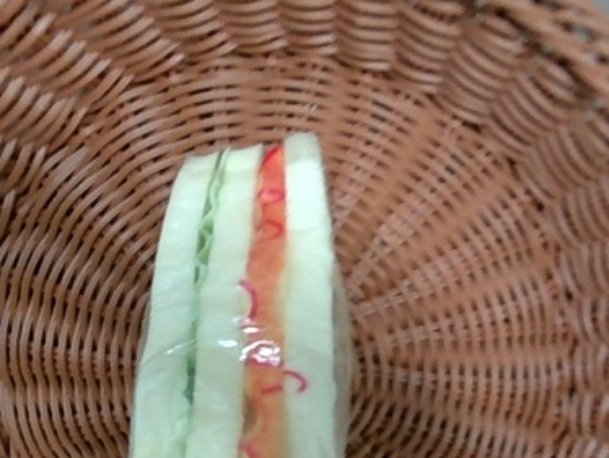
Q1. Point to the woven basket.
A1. 533,290

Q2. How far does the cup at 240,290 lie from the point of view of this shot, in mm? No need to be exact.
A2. not in this picture

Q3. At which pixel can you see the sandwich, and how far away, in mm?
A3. 238,421, 141mm

